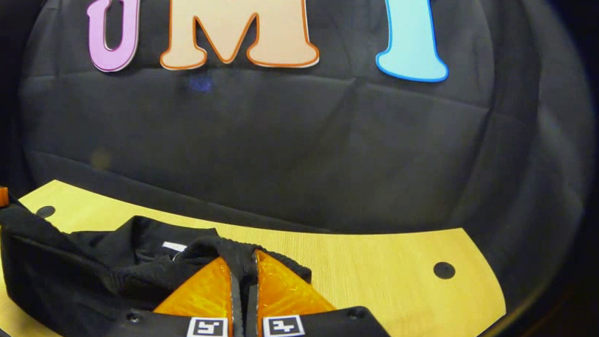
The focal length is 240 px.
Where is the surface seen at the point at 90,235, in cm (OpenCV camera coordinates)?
(-33.5, 13.3, 27.3)

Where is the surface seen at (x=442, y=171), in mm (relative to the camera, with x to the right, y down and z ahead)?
(331, 10, 481)

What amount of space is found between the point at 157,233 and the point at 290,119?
347 mm

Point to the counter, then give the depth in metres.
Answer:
(384, 273), 0.339 metres

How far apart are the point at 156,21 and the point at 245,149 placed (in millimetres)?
414

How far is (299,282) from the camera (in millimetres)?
105

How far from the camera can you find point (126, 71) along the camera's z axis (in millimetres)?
439

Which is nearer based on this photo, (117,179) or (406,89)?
(406,89)

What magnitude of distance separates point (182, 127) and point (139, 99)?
14.8 cm

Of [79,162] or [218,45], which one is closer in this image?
[218,45]

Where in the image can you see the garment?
[83, 280]

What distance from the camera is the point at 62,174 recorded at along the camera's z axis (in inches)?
21.30

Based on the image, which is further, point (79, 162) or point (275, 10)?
point (79, 162)

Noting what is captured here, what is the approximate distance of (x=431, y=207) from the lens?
1.676 ft

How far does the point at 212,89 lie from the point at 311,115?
0.214 metres

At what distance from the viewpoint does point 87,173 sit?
21.38 inches

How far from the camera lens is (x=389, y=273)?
1.116 feet

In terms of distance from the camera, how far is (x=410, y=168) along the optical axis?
1.586ft

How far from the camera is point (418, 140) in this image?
46.2 centimetres
